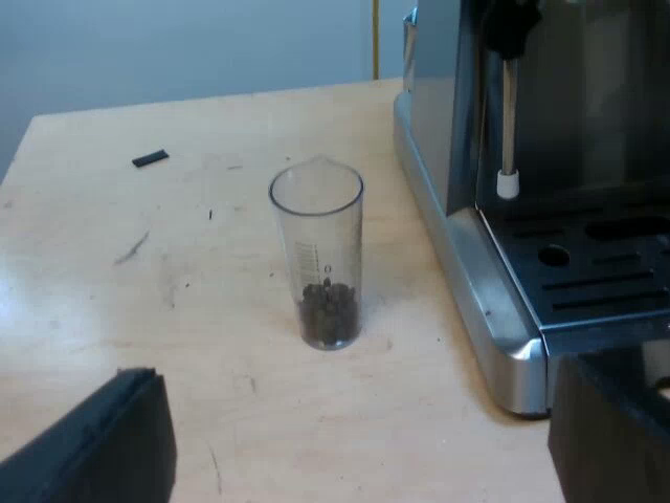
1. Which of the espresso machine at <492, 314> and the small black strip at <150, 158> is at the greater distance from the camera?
the small black strip
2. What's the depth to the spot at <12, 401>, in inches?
15.5 inches
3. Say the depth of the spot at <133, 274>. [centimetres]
47.6 centimetres
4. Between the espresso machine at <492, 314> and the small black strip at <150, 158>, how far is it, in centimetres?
37.9 centimetres
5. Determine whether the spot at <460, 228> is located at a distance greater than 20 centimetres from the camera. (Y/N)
Y
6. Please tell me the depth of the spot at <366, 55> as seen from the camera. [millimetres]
1089 millimetres
